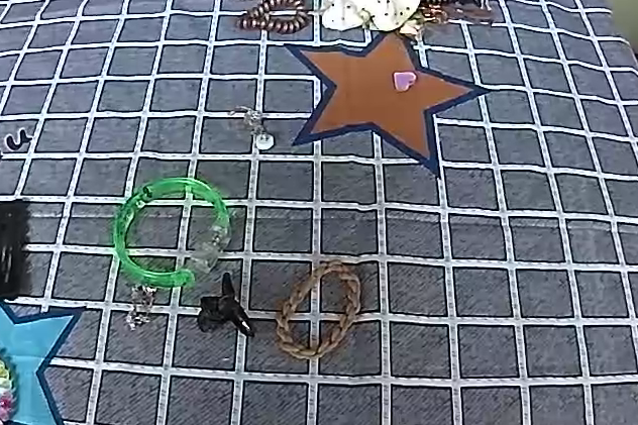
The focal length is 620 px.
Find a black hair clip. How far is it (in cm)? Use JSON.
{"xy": [220, 307], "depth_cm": 36.5}
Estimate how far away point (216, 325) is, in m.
0.371
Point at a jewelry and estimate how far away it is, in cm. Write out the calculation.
Pixel: (332, 339)
Opposite edges: (283, 350), (358, 275)
Span in the image = √((358 - 283)² + (350 - 275)²) = 106 px
Physical span ≈ 6.6 cm
Depth = focal length × physical span / span in the image = 620 × 6.6 / 106 = 38.6 cm
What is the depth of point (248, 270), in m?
0.391
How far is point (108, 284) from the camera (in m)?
0.393
